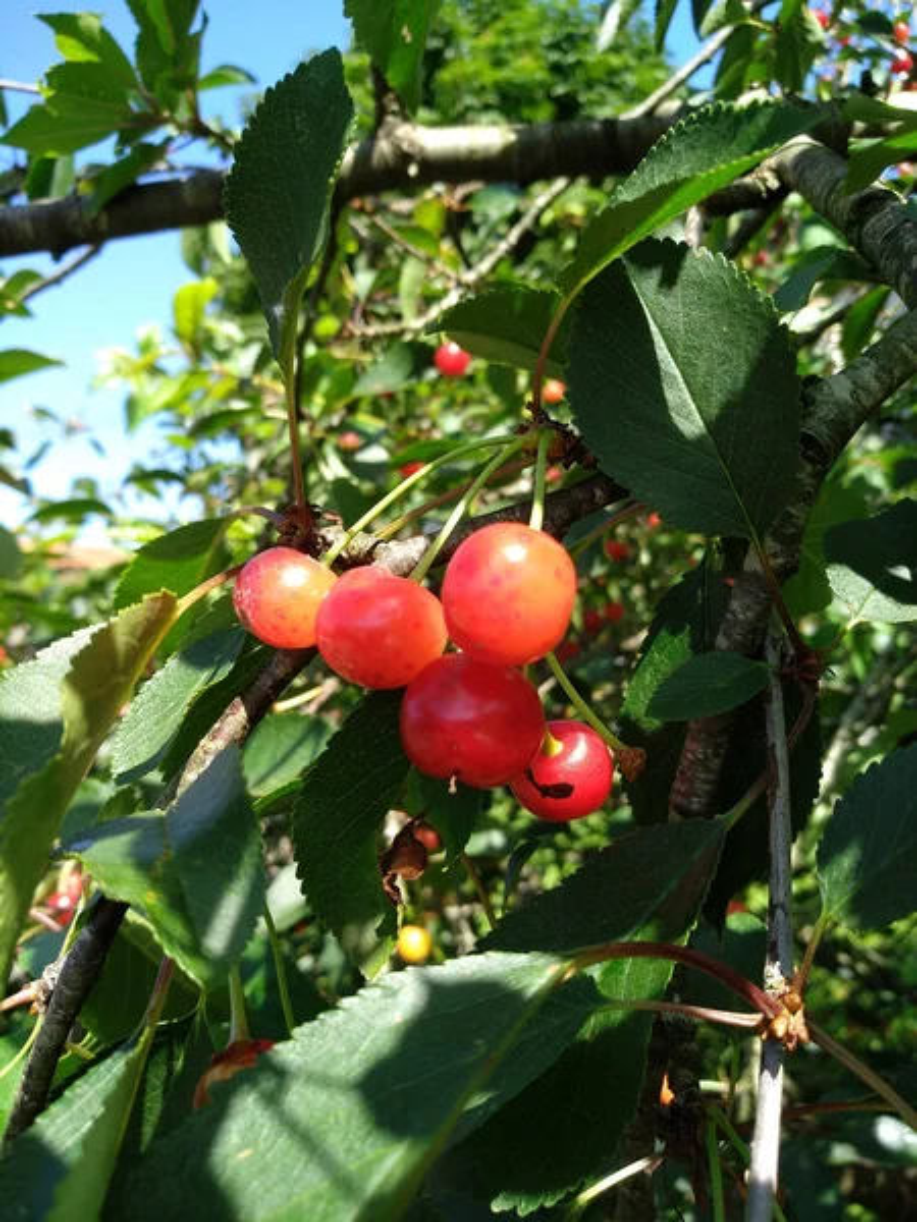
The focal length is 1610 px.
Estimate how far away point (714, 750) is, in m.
0.251
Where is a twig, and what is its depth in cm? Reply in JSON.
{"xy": [775, 954], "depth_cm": 21.7}
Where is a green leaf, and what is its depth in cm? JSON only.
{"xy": [610, 1037], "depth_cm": 22.6}
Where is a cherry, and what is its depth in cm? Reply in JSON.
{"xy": [508, 593], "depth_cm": 21.2}
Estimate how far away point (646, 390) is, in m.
0.246
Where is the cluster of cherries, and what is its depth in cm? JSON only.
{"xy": [463, 683], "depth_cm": 21.9}
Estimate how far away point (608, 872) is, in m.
0.233
